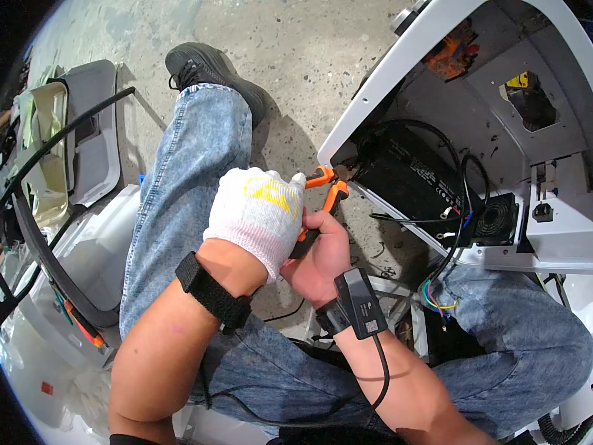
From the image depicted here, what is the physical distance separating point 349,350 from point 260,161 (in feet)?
1.390

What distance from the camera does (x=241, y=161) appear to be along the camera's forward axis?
1.173ft

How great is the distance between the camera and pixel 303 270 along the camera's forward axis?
255 mm

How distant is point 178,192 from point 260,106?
237 mm

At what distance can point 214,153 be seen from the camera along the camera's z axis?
0.302m

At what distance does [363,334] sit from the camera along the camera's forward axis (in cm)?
19.2

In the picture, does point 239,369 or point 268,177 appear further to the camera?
point 239,369

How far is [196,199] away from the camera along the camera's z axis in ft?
0.931

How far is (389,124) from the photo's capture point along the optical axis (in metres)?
0.308

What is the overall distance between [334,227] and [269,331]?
0.182 meters

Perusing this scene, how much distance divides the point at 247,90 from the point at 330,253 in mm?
349

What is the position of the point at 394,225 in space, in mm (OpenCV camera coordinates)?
(229, 5, 505)

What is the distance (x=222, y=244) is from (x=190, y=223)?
0.128m

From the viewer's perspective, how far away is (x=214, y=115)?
1.040 feet

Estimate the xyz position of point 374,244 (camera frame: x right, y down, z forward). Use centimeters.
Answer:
(19.5, 5.3, 54.9)

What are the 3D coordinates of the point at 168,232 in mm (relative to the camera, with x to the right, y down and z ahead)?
(-158, 11, 252)

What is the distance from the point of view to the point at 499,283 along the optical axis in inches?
10.42

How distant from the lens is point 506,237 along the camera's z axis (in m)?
0.275

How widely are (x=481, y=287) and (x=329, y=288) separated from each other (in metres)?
0.290
